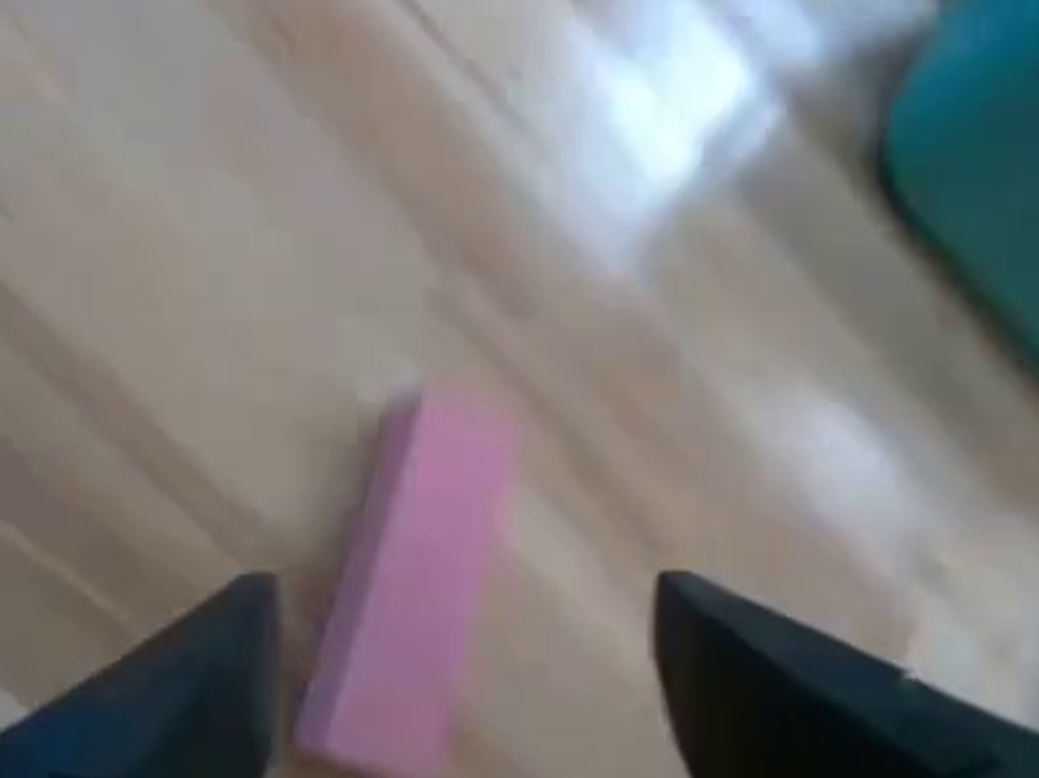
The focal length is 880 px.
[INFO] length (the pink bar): 8.0 cm
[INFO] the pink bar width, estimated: 2.8 cm
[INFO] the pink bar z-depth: 16.7 cm
